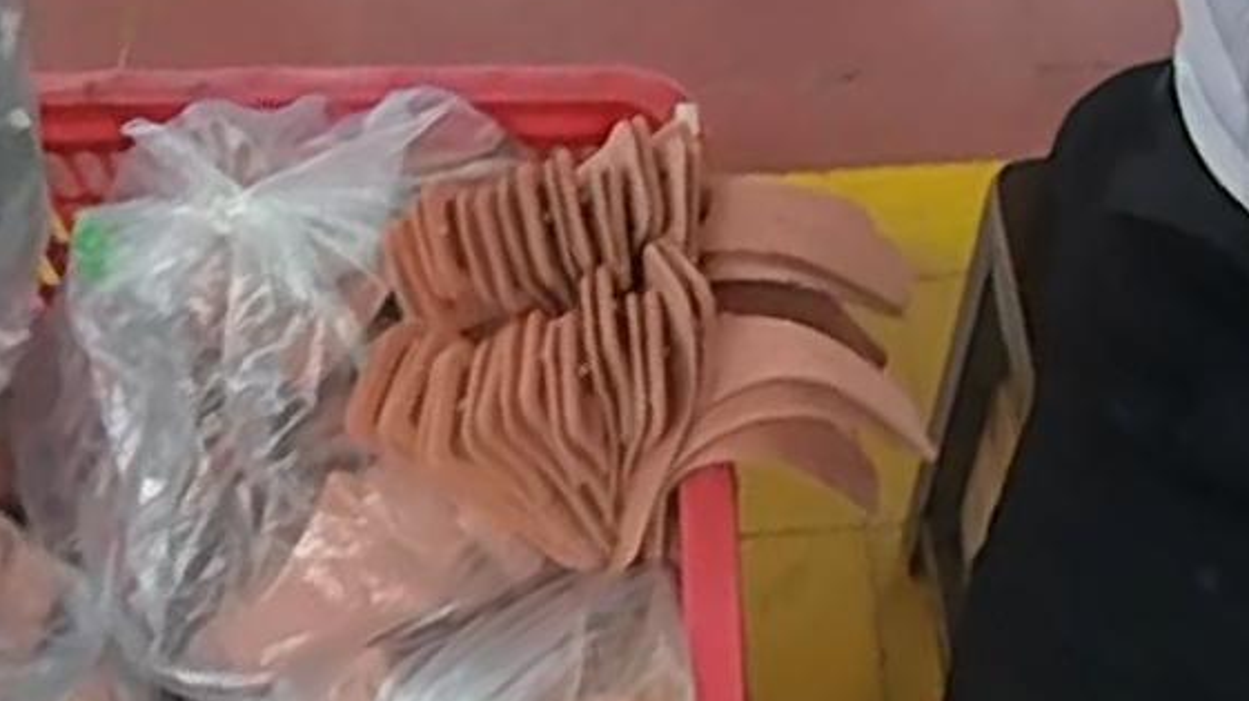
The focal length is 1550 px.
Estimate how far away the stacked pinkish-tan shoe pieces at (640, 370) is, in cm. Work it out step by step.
Edges: (347, 427), (925, 427)
Physical span ≈ 21.1 cm
Span in pixels = 925 − 347 = 578 px
Distance = focal length × physical span ÷ span in pixels = 1550 × 21.1 ÷ 578 = 56.6 cm
